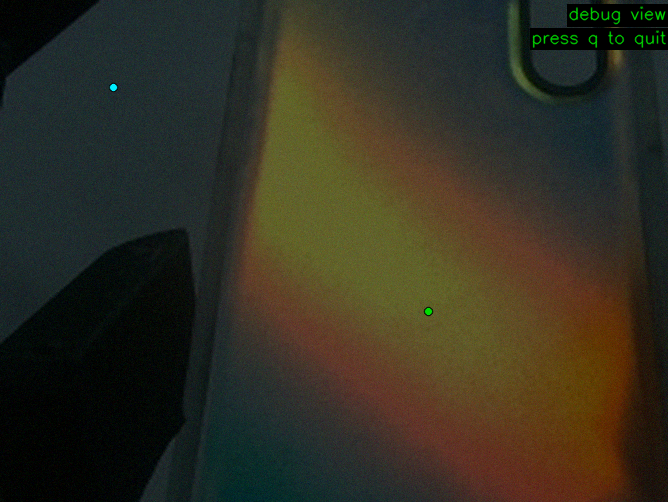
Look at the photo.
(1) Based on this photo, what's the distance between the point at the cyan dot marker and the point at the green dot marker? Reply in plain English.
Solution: Around 323 mm, point to point.
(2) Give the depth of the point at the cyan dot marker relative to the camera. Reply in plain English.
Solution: 363 mm or so.
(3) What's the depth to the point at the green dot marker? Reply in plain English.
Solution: Close to 87 mm.
